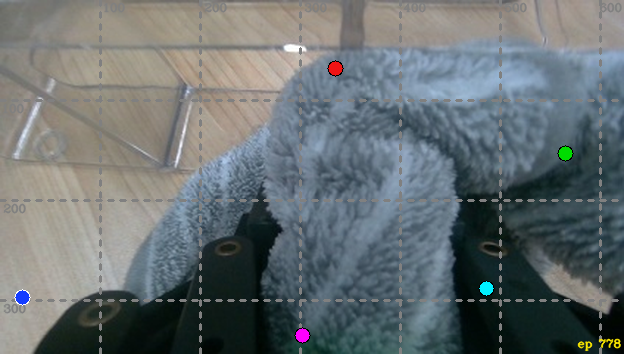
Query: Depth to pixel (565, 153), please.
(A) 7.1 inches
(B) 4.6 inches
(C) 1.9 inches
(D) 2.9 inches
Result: (D)
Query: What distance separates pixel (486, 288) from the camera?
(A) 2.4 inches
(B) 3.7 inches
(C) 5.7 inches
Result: (A)
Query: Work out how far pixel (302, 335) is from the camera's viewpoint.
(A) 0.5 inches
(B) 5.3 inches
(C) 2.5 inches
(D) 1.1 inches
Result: (C)
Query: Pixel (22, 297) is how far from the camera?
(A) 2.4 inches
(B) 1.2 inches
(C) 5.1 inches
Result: (C)
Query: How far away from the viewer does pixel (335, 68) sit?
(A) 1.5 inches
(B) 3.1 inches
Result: (B)
